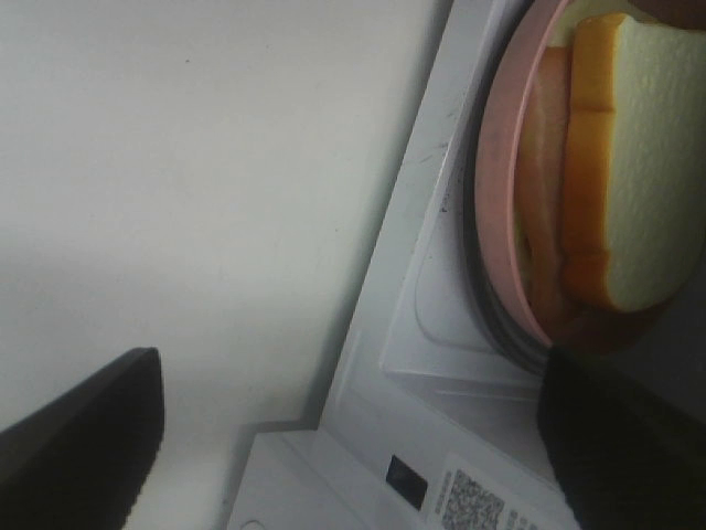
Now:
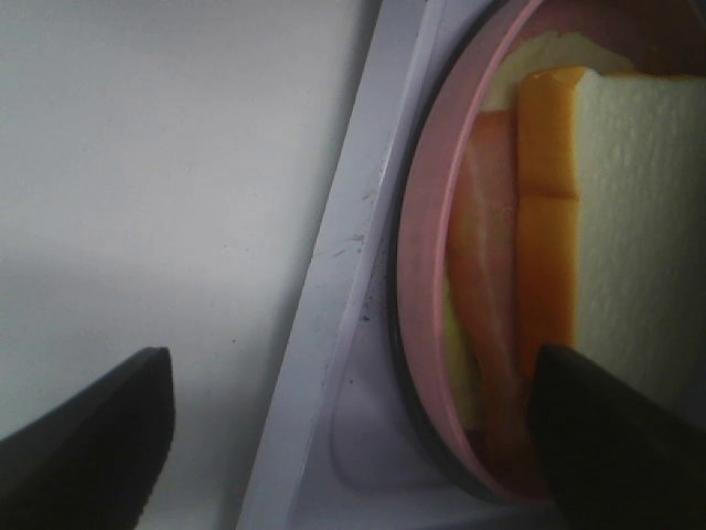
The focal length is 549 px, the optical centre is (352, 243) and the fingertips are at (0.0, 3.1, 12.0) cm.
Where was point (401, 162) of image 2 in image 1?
[479, 88]
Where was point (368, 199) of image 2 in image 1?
[453, 116]
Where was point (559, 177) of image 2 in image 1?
[601, 94]
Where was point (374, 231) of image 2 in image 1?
[455, 140]
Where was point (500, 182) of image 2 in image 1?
[556, 102]
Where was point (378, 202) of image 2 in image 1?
[460, 118]
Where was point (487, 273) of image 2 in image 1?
[541, 171]
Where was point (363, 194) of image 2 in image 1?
[448, 112]
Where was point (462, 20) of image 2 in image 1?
out of view
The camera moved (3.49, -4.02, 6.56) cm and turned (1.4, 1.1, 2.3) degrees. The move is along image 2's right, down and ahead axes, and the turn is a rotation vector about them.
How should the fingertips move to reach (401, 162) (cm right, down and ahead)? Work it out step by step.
Match in image 1: (479, 88)
Lens distortion: small
Without the rotation = (479, 88) rotated by (-1.4, -1.1, -2.3) degrees = (461, 98)
Shift in y = 98 - 162 = -64 px
Pixels from centre = 98 - 243 = -145 px
Depth = (focal length * move down - pixels from centre * move ahead) / shift = (549 * (-4.02) - (-145) * 6.56) / (-64) = (-2206.98 - (-951.2)) / (-64) = -1255.78 / (-64) = 19.6 cm
Right of the camera = (x - centre x) * depth / focal length = (401 - 352) * 19.6 / 549 = 1.7 cm
Down from the camera = (y - centre y) * depth / focal length = (162 - 243) * 19.6 / 549 = -2.9 cm
From the fingertips = (right, down, depth) - fingertips = (1.7, -2.9, 19.6) - (0.0, 3.1, 12.0) = (1.7, -6.0, 7.6) cm
Between the fingers? no
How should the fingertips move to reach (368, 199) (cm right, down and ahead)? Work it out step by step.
Match in image 1: (453, 116)
Lens distortion: small
Without the rotation = (453, 116) rotated by (-1.4, -1.1, -2.3) degrees = (437, 127)
Shift in y = 127 - 199 = -72 px
Pixels from centre = 127 - 243 = -116 px
Depth = (focal length * move down - pixels from centre * move ahead) / shift = (549 * (-4.02) - (-116) * 6.56) / (-72) = (-2206.98 - (-760.96)) / (-72) = -1446.02 / (-72) = 20.1 cm
Right of the camera = (x - centre x) * depth / focal length = (368 - 352) * 20.1 / 549 = 0.6 cm
Down from the camera = (y - centre y) * depth / focal length = (199 - 243) * 20.1 / 549 = -1.6 cm
From the fingertips = (right, down, depth) - fingertips = (0.6, -1.6, 20.1) - (0.0, 3.1, 12.0) = (0.6, -4.7, 8.1) cm
Between the fingers? no
